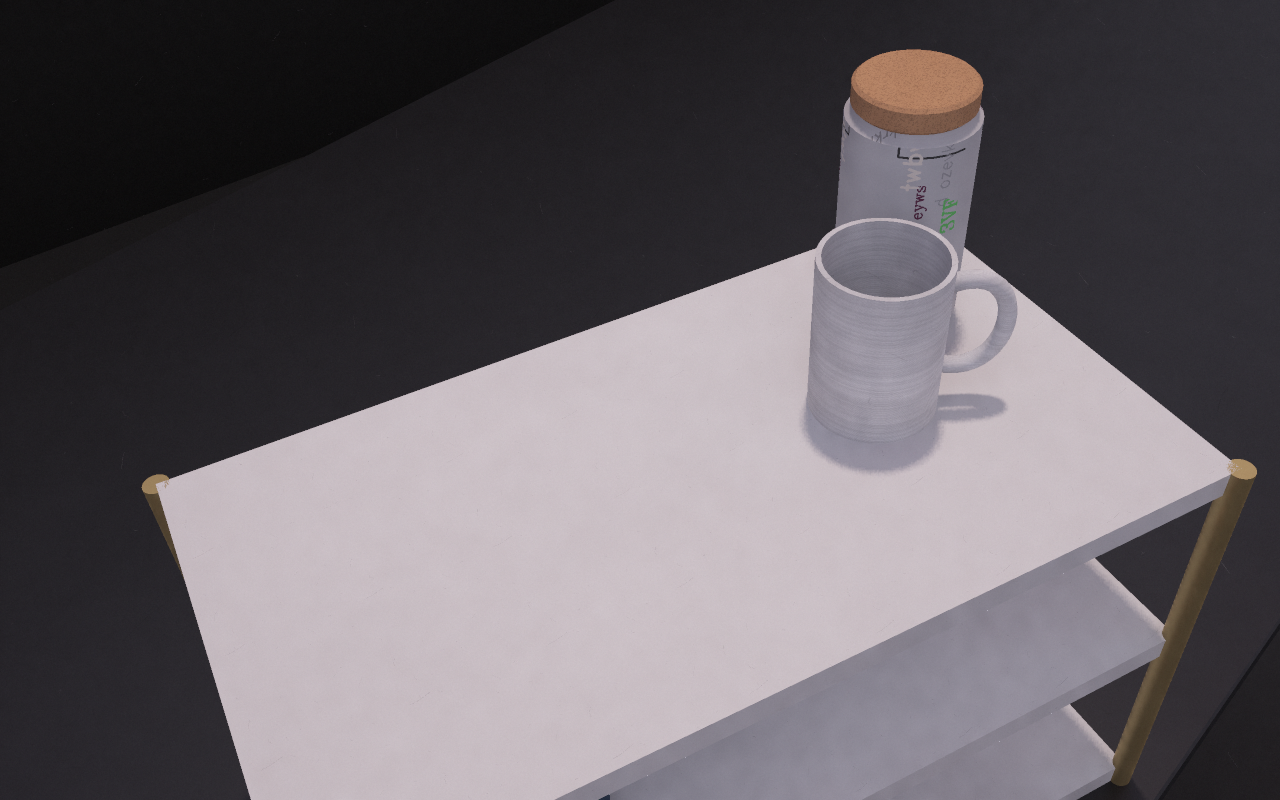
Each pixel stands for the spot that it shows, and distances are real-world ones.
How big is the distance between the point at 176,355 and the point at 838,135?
2.555 feet

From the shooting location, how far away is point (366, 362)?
119.4cm

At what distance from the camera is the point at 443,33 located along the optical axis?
3165 mm

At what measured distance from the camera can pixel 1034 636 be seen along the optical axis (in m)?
0.734

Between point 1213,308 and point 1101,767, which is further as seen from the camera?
point 1213,308

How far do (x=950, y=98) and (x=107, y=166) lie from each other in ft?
8.659

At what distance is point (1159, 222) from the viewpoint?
129.9 centimetres

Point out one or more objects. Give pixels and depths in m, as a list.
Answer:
- mug (890, 339): 0.612 m

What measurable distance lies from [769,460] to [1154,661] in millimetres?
286

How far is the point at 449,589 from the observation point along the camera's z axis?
0.602 metres

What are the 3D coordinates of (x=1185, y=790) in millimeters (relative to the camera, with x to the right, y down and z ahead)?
(767, 549, 1738)

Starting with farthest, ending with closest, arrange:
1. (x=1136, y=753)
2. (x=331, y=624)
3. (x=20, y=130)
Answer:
(x=20, y=130), (x=1136, y=753), (x=331, y=624)

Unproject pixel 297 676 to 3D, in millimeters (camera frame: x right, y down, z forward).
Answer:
(-158, 127, 569)

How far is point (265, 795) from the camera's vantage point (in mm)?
525

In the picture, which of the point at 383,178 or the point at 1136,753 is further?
the point at 383,178

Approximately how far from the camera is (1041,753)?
83.3 cm

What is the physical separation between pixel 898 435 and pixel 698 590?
0.146 metres

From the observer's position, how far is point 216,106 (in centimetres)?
291.8
